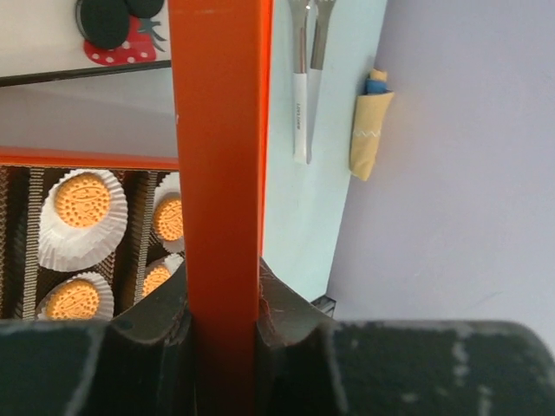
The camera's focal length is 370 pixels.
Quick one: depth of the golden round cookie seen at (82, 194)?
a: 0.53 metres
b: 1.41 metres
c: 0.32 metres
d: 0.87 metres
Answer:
c
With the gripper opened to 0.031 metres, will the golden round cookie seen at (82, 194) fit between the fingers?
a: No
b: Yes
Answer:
a
